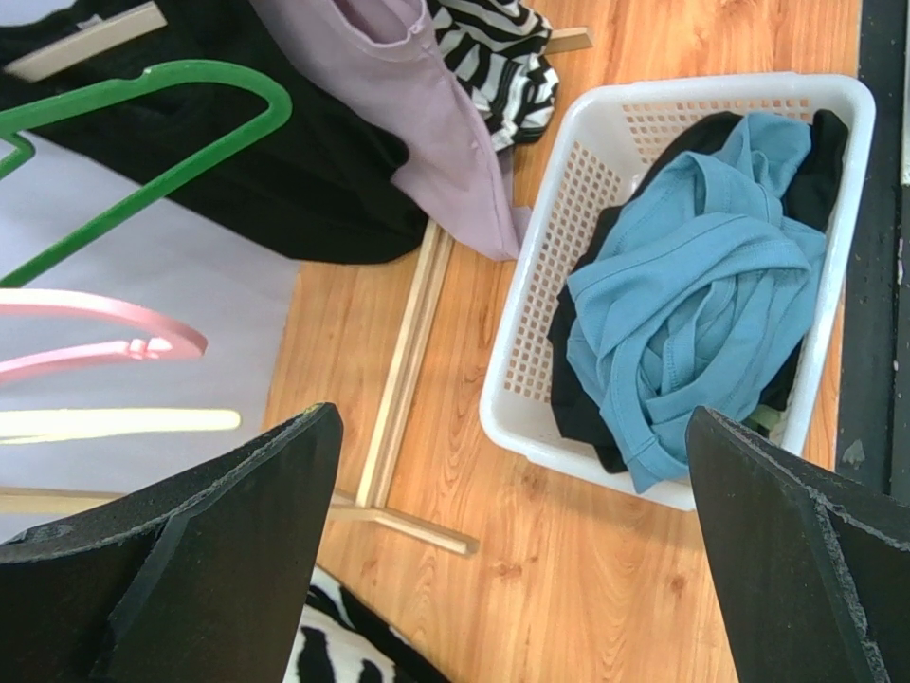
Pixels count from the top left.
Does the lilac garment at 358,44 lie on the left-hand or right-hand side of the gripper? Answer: left
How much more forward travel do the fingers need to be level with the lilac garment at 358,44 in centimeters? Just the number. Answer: 36.2
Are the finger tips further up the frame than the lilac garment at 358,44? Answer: no
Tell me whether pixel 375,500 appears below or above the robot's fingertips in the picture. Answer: below
